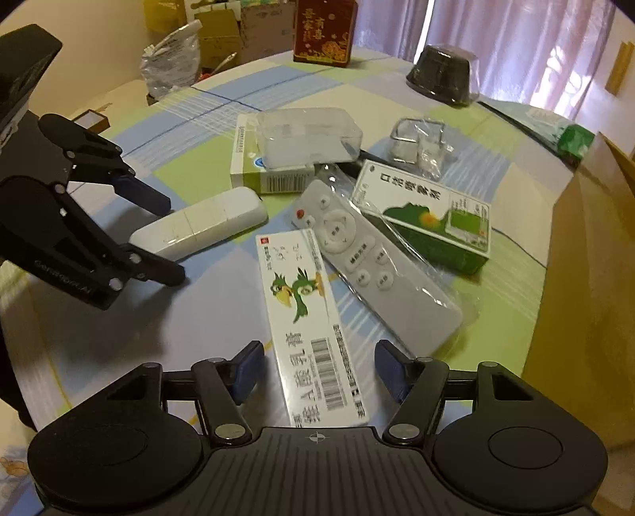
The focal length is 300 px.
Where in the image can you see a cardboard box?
(587, 278)

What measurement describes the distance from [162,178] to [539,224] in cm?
40.9

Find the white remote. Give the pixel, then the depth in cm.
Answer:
[198, 226], 20.3 cm

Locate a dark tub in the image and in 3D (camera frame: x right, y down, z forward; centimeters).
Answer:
(443, 75), at (21.4, -34.0, 39.0)

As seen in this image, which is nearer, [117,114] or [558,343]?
[558,343]

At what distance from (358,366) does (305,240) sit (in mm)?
84

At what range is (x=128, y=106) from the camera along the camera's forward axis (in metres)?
0.927

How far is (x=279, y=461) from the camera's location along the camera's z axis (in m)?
0.047

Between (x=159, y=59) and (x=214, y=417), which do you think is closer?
(x=214, y=417)

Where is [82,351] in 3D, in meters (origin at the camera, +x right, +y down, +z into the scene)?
(-0.165, 0.053, 0.155)

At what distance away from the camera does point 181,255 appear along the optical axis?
7.86 inches

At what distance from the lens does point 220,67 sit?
0.922m

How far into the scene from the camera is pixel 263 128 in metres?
0.271

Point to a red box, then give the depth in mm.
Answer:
[324, 29], 402 mm

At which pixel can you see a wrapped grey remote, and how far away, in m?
[365, 270], 0.184 m

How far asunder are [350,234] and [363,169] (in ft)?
0.216

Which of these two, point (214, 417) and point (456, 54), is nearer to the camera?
point (214, 417)

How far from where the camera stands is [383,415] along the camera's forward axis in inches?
6.07

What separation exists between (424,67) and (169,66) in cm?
96.8

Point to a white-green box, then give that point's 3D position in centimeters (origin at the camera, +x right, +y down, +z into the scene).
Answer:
[270,174], at (-3.9, -8.2, 23.2)

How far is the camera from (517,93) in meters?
0.947

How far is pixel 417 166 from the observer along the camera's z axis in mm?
285

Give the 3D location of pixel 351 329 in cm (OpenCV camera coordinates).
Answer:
(2.1, 3.4, 18.4)
